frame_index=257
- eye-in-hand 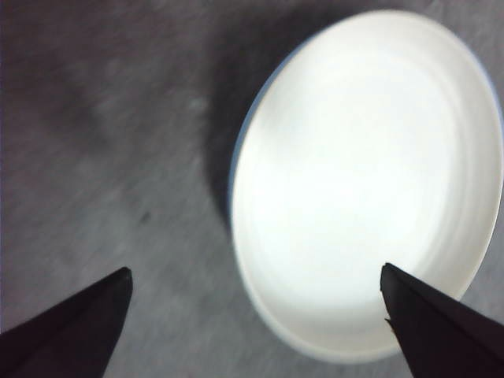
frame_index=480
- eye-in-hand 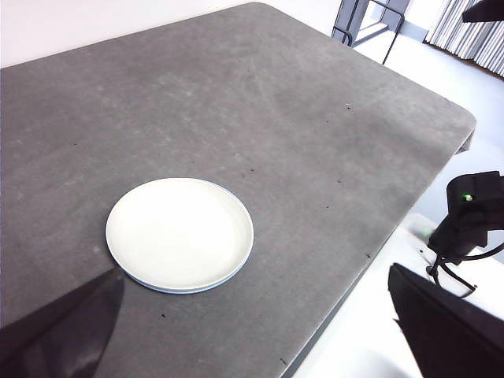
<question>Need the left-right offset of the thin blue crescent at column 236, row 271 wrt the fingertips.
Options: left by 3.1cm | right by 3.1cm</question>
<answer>left by 3.1cm</answer>
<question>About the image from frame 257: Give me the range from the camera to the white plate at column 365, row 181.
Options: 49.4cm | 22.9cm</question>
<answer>22.9cm</answer>
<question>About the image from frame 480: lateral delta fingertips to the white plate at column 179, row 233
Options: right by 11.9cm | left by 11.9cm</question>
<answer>left by 11.9cm</answer>
